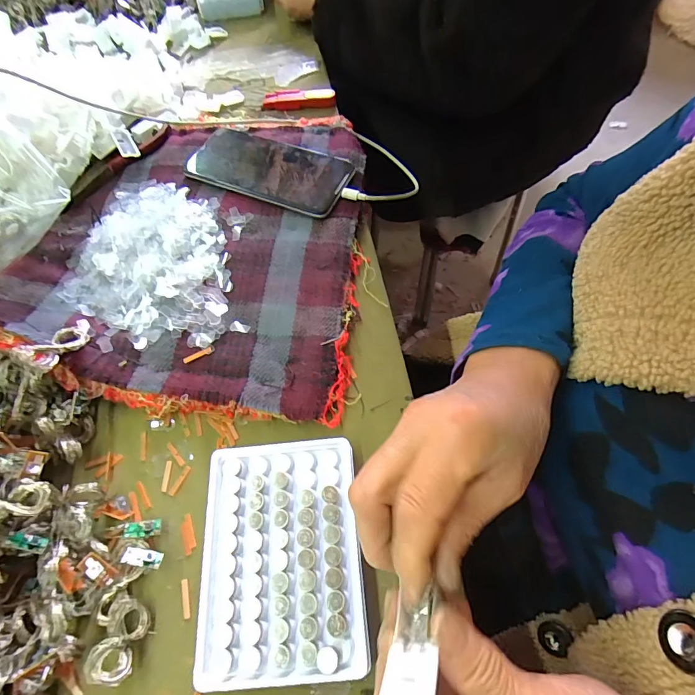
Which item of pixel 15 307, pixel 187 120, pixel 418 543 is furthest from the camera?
pixel 187 120

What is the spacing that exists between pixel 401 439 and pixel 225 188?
32.4cm

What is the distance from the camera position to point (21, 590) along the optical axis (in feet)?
0.84

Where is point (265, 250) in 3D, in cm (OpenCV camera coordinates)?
(-7.2, -8.6, 36.3)

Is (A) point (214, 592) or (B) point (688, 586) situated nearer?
(B) point (688, 586)

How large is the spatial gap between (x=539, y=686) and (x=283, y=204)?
1.227ft

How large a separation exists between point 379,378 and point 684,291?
0.19 m

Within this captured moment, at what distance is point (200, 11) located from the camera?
620 mm

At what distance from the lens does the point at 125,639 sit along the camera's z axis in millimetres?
237

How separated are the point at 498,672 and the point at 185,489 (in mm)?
216

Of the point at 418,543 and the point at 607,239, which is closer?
the point at 418,543

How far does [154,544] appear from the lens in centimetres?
26.8

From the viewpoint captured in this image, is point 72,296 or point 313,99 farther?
point 313,99

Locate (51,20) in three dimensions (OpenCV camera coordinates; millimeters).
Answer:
(-384, -425, 531)

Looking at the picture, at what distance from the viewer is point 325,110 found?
1.563 ft

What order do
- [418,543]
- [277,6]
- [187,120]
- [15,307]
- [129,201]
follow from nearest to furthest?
1. [418,543]
2. [15,307]
3. [129,201]
4. [187,120]
5. [277,6]

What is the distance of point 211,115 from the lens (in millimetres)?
482

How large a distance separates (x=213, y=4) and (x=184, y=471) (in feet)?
2.24

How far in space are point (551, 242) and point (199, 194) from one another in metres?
0.32

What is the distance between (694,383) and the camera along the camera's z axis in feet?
0.61

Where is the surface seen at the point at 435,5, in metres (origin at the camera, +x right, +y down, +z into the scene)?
(0.101, -0.394, 0.471)

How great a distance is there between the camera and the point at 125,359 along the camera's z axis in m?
0.32

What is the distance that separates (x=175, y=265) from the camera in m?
0.35
